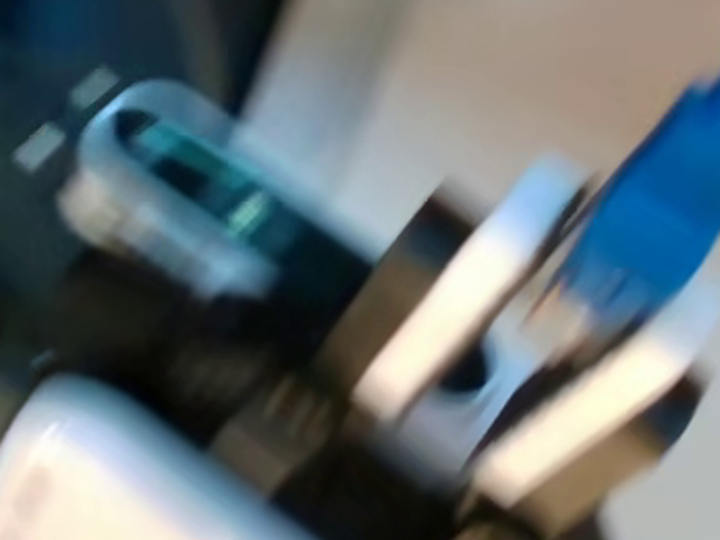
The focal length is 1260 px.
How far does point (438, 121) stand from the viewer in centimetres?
179.6

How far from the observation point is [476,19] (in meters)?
1.845

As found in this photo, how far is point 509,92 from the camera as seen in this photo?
1.821 meters

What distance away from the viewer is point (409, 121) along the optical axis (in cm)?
179.1

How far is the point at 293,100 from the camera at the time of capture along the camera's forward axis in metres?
1.779

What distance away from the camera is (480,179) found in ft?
5.842

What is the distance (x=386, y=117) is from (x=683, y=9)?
0.506m

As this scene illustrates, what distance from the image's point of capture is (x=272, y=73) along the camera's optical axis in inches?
70.25

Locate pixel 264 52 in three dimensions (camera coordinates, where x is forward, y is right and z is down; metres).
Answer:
(1.798, -0.135, -0.308)

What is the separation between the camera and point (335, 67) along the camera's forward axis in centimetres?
180.2

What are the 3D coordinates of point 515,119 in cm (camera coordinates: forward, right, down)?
(181.2, 22.5, -21.8)

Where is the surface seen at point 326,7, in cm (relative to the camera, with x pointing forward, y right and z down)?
(183.0, -4.8, -38.1)

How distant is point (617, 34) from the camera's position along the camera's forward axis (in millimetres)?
1872

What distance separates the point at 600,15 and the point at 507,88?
197 mm

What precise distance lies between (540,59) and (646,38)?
0.573 feet
